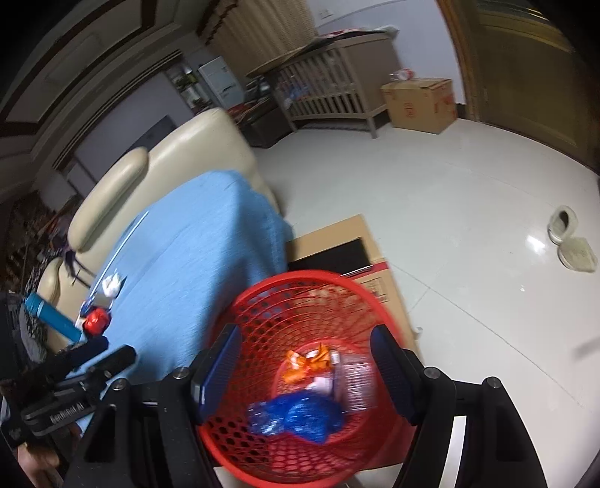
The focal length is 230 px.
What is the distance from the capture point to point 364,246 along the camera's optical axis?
422 millimetres

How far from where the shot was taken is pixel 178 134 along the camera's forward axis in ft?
2.368

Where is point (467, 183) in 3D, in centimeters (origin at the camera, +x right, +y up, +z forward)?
(86.5, 42.5, 93.6)

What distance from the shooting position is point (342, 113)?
164.0cm

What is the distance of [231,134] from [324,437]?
40.49 inches

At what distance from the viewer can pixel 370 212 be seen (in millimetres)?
1110

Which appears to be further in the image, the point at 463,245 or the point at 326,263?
the point at 463,245

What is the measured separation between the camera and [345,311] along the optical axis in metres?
0.274

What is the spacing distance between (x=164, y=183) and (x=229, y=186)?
0.555 m

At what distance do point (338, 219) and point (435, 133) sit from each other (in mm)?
1094

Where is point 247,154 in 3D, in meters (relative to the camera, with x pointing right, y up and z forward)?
(-0.255, 0.495, 0.942)

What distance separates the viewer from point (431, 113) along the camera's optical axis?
1191 millimetres

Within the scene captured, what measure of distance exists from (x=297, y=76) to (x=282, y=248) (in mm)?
2036

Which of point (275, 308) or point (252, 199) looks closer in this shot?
point (275, 308)

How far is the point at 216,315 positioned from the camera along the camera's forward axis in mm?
254

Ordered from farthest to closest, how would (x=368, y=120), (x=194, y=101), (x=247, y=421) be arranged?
(x=194, y=101), (x=368, y=120), (x=247, y=421)

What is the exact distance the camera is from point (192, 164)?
0.786 m

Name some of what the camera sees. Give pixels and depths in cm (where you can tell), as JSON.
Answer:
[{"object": "orange wrapper", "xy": [305, 362], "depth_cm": 31.6}, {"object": "flat cardboard box", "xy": [348, 230], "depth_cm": 46.4}, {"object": "blue cylinder", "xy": [50, 315]}, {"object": "red mesh basket", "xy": [263, 311]}, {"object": "blue crumpled bag", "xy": [300, 414], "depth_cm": 22.3}]
